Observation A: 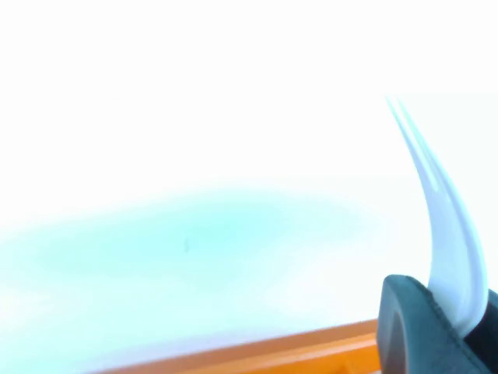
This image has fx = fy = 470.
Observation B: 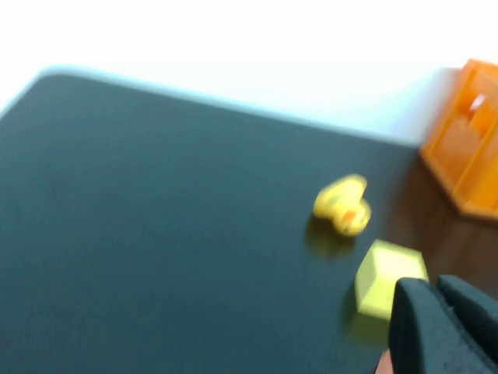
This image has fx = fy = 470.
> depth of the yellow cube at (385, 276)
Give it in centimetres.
32.6
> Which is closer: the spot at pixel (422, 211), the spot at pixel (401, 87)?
spot at pixel (422, 211)
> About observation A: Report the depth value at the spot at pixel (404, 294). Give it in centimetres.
10.0
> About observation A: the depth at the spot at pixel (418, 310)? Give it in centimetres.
9.3
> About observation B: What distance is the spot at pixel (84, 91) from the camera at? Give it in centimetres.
53.3
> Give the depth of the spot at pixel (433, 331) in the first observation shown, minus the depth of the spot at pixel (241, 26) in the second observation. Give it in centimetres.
-47.3
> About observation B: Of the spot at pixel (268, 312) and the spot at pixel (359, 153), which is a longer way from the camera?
spot at pixel (359, 153)
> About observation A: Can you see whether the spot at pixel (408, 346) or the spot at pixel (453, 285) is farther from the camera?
spot at pixel (453, 285)
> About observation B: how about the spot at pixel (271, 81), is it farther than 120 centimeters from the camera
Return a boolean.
false
